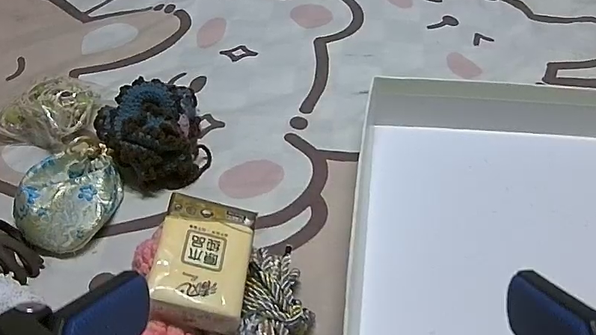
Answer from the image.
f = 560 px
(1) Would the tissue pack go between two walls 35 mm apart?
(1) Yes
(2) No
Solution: 2
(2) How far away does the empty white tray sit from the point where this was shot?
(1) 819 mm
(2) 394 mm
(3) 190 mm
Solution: 2
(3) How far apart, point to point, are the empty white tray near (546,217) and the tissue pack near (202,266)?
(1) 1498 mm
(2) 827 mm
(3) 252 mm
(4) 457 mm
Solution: 3
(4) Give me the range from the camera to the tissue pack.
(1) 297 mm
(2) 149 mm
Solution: 1
